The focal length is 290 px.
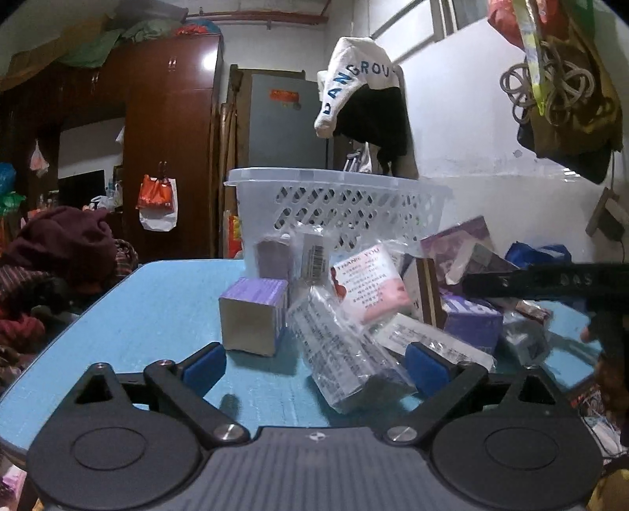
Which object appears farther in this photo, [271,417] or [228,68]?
[228,68]

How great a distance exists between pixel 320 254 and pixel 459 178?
1009 millimetres

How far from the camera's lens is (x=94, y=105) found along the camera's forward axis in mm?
1695

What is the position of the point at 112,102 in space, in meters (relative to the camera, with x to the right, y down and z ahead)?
(-1.773, -1.548, 1.745)

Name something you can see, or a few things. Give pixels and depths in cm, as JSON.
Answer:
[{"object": "plastic-wrapped pack", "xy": [346, 353], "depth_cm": 12.6}, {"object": "blue table", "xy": [157, 314], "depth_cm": 23.7}]

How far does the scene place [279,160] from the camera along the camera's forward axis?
2.600 meters

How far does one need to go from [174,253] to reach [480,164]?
2.266 m

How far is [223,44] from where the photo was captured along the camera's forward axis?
225.4 cm

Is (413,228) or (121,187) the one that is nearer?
(413,228)

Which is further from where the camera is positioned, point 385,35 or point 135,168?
point 135,168

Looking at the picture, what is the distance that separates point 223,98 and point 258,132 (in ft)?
1.954

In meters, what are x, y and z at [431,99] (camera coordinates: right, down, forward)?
(0.538, -0.827, 1.082)

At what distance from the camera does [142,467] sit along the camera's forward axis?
0.043 metres

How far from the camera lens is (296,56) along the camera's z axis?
8.113 feet

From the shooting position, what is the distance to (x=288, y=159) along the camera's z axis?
2.622 m

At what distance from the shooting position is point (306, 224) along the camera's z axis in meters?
0.301

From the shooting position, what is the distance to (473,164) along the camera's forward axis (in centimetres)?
91.9

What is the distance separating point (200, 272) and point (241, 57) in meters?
3.130
